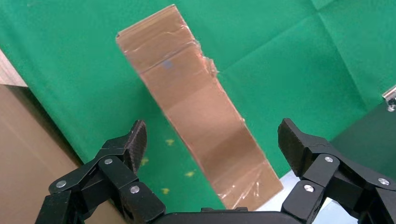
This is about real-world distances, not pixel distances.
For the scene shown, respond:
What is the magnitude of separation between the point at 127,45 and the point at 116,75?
0.211m

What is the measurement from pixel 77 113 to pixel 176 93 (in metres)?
0.263

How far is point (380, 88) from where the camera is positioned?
51.7 centimetres

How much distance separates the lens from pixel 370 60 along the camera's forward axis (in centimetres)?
50.4

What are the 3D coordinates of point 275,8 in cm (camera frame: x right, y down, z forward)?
(16.7, -22.3, 44.4)

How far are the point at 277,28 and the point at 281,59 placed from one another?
68 millimetres

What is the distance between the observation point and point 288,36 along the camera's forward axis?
0.449 meters

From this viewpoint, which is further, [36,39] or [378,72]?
[378,72]

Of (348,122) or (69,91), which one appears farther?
(348,122)

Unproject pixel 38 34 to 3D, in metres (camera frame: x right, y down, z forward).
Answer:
(-0.261, -0.127, 0.338)

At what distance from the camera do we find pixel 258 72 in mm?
438

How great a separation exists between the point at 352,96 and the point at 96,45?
57.5 centimetres

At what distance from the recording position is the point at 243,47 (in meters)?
0.428

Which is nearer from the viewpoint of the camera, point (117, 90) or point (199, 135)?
point (199, 135)

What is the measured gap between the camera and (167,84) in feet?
0.600

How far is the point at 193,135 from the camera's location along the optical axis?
7.30 inches

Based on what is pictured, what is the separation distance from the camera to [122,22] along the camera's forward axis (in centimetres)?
36.7

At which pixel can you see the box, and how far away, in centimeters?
[196, 102], 18.5 centimeters
